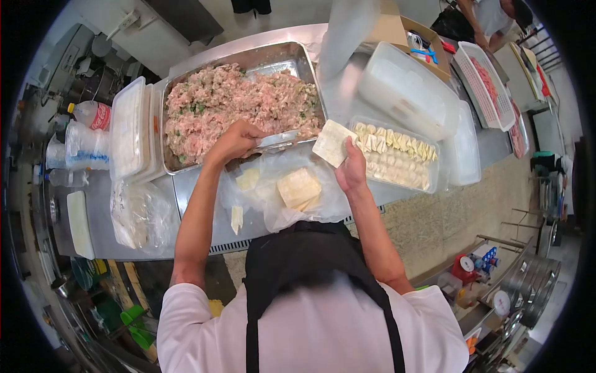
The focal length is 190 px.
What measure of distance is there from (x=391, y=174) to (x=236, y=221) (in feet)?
1.534

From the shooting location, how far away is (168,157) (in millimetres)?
474

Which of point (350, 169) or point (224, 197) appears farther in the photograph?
point (224, 197)

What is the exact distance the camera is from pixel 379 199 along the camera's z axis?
21.89 inches

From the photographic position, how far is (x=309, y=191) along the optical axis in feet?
1.593

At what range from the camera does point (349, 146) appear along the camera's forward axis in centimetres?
37.7

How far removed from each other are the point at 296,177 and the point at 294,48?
1.262 ft

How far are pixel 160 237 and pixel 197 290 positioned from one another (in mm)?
340

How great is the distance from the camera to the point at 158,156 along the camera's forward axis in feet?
1.557

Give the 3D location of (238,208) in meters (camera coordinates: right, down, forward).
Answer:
(-0.168, 0.062, 0.520)

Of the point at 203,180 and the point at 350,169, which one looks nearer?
the point at 203,180

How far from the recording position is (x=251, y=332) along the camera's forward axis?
16.1 centimetres

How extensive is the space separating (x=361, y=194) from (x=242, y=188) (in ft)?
1.033

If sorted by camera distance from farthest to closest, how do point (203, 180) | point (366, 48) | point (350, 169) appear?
point (366, 48) → point (350, 169) → point (203, 180)

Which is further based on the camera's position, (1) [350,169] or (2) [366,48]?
(2) [366,48]

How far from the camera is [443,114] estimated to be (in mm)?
459

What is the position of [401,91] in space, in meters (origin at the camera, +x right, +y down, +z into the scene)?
(0.319, -0.290, 0.469)

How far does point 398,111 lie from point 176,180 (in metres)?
0.714

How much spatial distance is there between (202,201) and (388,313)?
0.354 m

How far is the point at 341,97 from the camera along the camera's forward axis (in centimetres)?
55.1

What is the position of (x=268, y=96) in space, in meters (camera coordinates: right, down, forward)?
(-0.075, -0.233, 0.454)

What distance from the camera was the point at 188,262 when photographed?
0.298 m

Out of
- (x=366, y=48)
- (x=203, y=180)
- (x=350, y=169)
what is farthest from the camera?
(x=366, y=48)
